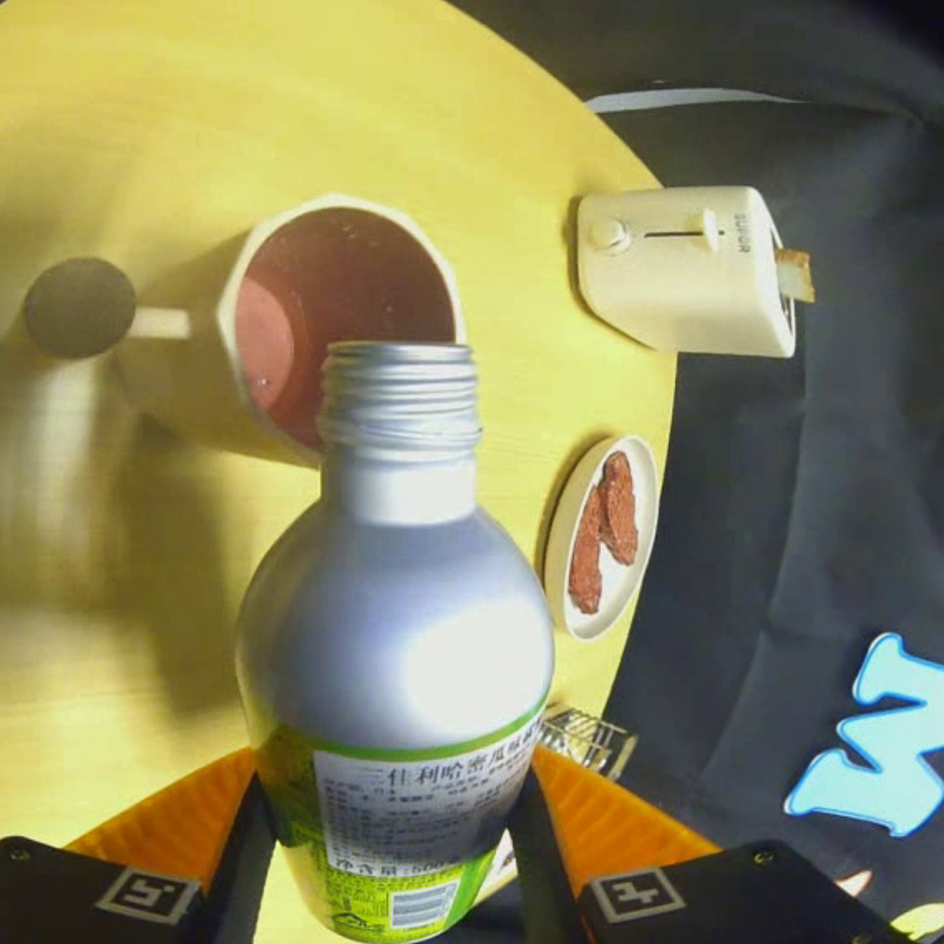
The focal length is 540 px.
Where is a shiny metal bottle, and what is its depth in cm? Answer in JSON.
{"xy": [395, 632], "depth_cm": 8.2}
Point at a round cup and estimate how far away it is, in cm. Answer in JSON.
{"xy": [340, 326], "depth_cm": 18.4}
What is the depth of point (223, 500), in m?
0.23
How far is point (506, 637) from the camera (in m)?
0.09
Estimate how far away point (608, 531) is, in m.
0.44
